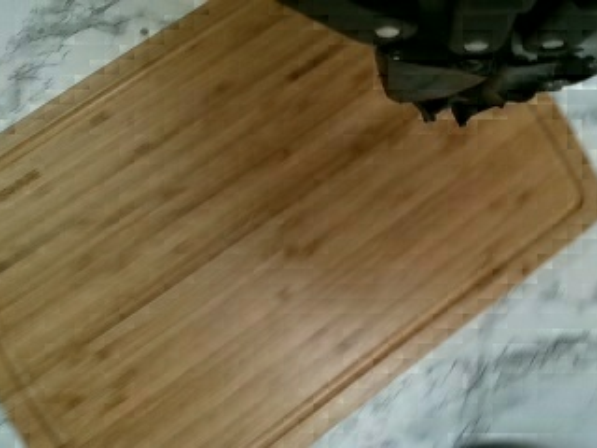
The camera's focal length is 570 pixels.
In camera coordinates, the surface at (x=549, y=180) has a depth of 0.396 m.
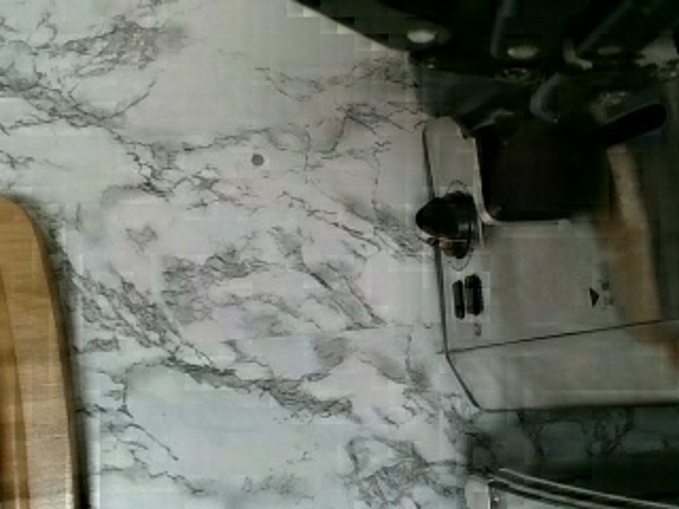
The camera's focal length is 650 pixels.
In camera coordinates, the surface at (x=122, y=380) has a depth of 0.289 m.
